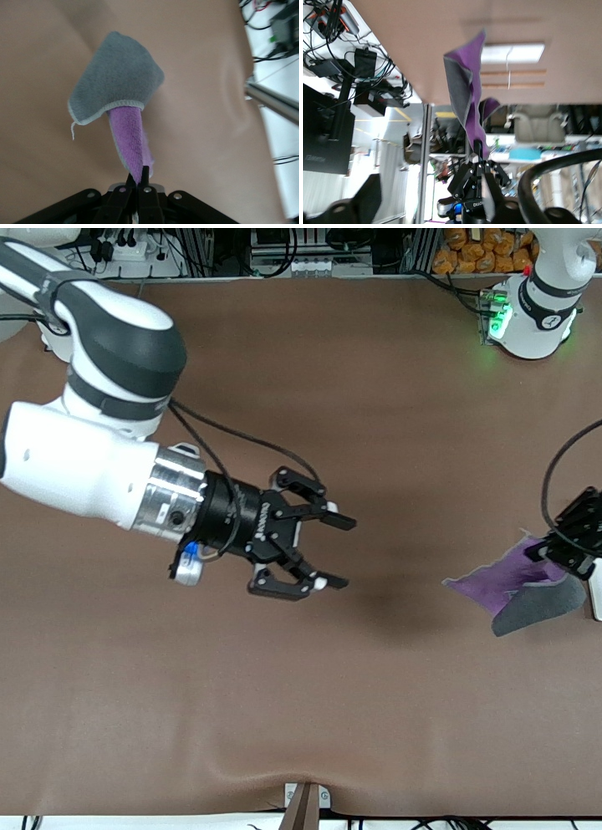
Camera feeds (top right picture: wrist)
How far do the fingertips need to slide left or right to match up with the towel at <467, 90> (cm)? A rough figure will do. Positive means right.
+5
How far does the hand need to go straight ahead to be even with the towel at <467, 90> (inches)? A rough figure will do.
11
